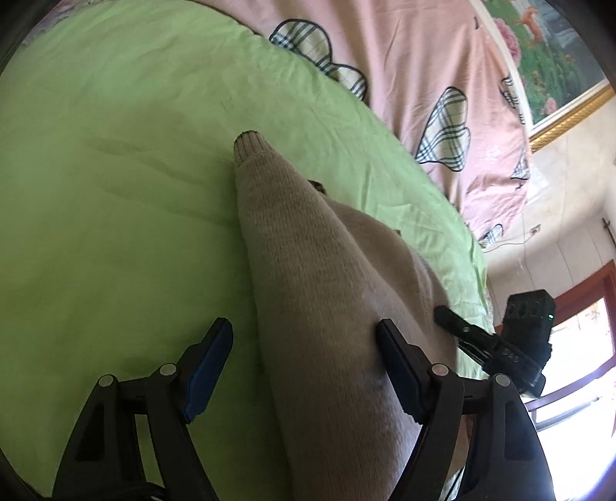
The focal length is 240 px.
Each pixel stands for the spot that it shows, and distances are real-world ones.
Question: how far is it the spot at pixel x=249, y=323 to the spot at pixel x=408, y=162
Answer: Approximately 46.1 cm.

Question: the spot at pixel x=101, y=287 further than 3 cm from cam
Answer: Yes.

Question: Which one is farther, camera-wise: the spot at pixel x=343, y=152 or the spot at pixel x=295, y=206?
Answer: The spot at pixel x=343, y=152.

